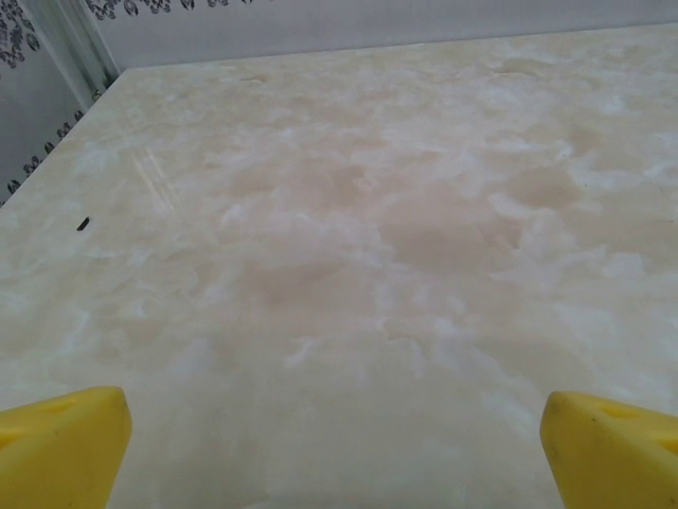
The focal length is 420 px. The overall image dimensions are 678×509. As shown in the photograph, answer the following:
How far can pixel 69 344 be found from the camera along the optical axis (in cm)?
20.5

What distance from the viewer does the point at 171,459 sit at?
0.532ft

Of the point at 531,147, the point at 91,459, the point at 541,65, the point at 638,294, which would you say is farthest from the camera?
the point at 541,65

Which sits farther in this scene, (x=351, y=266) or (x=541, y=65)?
(x=541, y=65)

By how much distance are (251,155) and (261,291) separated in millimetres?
120

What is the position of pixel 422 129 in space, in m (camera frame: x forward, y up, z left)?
(0.282, 0.087, -0.061)

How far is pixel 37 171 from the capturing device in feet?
1.031

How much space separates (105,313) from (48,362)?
33 millimetres

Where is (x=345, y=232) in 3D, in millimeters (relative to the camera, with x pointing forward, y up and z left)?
(229, 14, -7)

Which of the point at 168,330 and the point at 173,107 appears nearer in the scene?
the point at 168,330

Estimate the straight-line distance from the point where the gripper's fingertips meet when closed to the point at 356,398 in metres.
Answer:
0.078

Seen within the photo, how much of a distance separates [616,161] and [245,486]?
25.4 centimetres

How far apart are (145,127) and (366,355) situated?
10.65 inches

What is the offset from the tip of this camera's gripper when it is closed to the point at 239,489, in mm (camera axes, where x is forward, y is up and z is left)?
(58, -51, 35)

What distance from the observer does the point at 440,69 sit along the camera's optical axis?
1.093 ft

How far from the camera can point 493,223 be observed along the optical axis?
0.219 meters

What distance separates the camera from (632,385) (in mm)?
156

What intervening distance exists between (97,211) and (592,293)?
287 millimetres

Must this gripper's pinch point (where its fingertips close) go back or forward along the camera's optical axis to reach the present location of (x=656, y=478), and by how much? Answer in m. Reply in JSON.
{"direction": "back", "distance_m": 0.031}

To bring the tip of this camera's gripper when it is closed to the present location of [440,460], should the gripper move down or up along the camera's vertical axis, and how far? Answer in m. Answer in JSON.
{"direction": "down", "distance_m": 0.039}

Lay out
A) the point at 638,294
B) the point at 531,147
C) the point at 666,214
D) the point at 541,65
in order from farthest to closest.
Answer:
the point at 541,65, the point at 531,147, the point at 666,214, the point at 638,294

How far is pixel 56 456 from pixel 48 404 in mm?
15

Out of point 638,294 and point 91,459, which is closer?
point 91,459

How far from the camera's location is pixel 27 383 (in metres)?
0.193

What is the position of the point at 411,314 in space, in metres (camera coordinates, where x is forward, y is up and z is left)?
(0.190, -0.026, -0.036)

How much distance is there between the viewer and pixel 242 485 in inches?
6.00

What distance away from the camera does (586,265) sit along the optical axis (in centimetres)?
19.4
